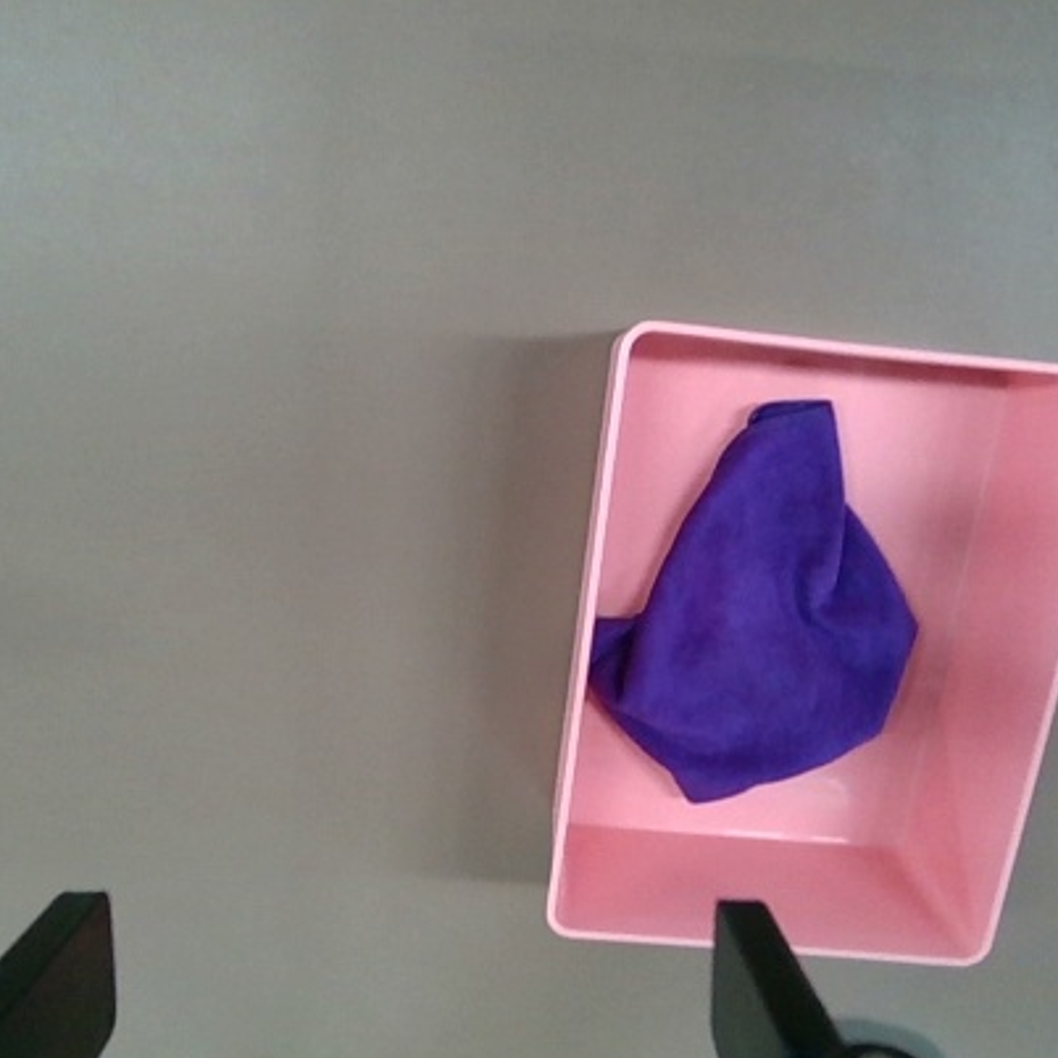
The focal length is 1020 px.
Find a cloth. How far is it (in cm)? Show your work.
Position in the image: (759, 611)
Endpoints: (674, 538), (894, 702)
Size in the image = sqrt((894 - 674)^2 + (702 - 538)^2) = 274 px
Actual size: about 16.0 cm
Distance = focal length * actual size / size in the image = 1020 * 16.0 / 274 = 59.6 cm
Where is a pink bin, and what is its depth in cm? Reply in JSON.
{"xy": [827, 901], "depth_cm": 58.3}
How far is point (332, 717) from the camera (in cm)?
61.1
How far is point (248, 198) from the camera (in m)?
0.53
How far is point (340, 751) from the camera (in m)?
0.62
